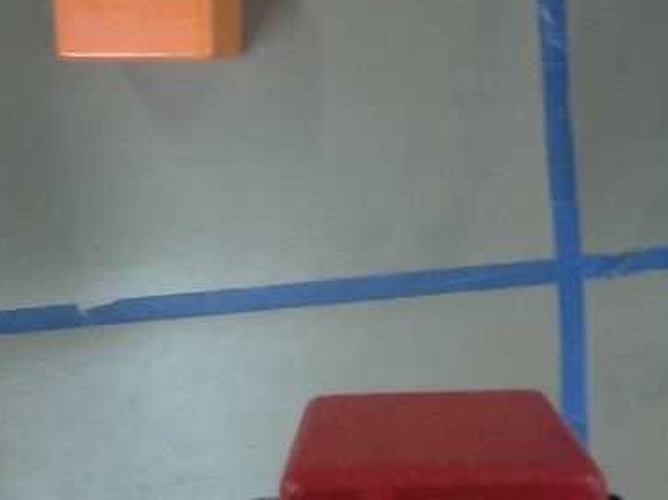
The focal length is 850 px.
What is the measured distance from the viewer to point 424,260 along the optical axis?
1.055ft

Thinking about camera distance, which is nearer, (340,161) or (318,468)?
(318,468)

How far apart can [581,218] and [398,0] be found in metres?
0.104

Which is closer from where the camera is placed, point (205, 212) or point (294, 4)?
point (294, 4)

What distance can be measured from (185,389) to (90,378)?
0.038m

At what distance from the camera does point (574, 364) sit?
32.6 centimetres

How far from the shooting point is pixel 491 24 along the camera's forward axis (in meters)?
0.300

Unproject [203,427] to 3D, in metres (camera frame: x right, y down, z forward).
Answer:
(-0.052, 0.071, 0.345)

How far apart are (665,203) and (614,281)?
0.114 ft

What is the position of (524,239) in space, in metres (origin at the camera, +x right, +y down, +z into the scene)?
(0.072, -0.004, 0.317)

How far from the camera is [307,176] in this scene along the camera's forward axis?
12.52 inches

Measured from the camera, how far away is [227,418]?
1.126 feet

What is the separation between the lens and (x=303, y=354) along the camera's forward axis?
0.334 meters

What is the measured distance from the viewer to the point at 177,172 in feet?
1.057

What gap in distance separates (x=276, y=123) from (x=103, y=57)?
0.070 meters

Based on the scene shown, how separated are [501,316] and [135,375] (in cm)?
14.6

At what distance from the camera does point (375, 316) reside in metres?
0.328

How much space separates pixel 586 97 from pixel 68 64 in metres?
0.190

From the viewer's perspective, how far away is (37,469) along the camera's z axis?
0.355m

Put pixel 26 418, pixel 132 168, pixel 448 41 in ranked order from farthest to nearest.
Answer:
pixel 26 418 → pixel 132 168 → pixel 448 41

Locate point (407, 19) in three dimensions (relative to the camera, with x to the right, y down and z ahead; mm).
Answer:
(27, -83, 302)

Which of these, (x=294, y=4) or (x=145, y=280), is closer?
(x=294, y=4)

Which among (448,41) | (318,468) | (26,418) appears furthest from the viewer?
(26,418)
